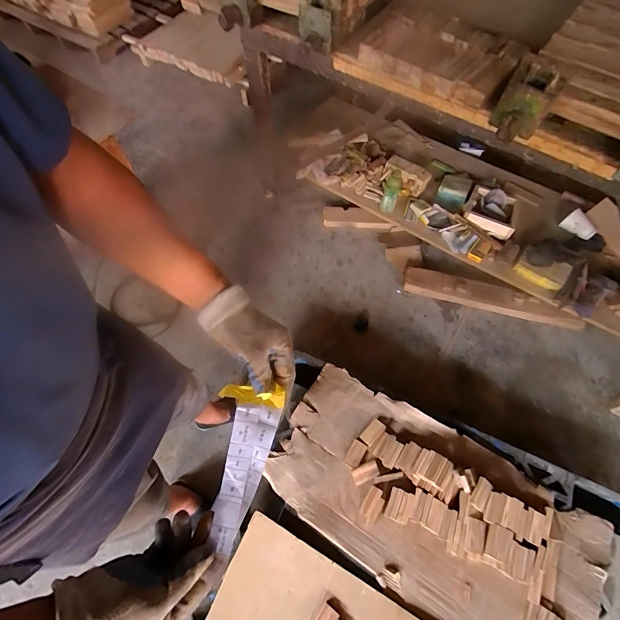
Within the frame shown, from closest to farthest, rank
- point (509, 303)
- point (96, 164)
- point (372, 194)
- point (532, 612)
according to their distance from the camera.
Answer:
point (96, 164) → point (532, 612) → point (509, 303) → point (372, 194)

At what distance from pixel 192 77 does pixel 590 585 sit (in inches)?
119.12

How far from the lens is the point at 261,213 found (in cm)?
176.1

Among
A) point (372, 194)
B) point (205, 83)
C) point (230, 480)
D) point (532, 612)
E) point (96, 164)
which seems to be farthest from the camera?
point (205, 83)

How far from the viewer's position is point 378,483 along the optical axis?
3.329 feet

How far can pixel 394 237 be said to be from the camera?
1594 mm

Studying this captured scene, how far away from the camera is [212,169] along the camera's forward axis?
192.7cm

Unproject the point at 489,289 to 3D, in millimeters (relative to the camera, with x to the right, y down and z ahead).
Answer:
(747, -84, 1394)

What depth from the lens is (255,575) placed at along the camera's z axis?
3.001ft

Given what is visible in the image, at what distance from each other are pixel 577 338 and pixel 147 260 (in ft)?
5.009

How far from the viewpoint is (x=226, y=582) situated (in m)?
0.900

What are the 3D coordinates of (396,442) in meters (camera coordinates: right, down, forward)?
(0.270, 0.412, 1.044)

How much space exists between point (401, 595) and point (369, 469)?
30.8cm

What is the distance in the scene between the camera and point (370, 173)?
1.584 m

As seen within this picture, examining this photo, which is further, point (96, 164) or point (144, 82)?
point (144, 82)

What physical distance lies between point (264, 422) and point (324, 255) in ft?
4.116

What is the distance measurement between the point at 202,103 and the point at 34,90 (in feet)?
7.388

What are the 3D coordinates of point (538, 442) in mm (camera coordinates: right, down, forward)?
(810, 468, 1186)

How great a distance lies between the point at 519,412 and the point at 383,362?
51.9 centimetres

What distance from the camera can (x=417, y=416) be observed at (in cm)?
108.2

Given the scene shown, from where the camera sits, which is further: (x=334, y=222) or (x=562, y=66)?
(x=334, y=222)

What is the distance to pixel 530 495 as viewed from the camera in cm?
97.9

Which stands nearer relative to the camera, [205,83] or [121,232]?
[121,232]
